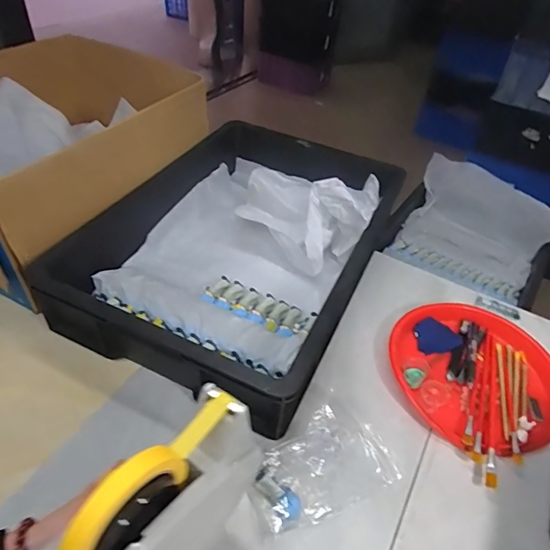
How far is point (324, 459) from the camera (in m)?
0.52
